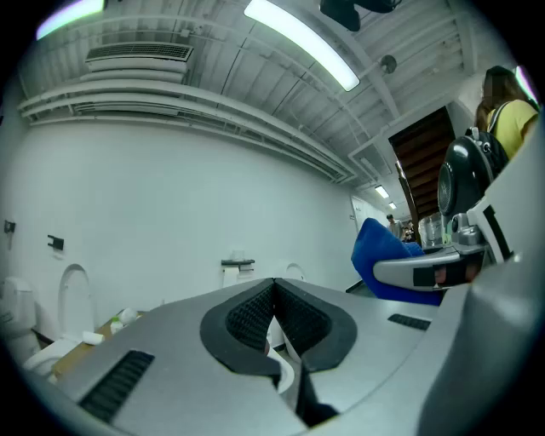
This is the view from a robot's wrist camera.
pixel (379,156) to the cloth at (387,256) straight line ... 3.49m
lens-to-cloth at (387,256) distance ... 0.12m
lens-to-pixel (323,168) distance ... 2.43m
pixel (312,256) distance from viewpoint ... 1.76m
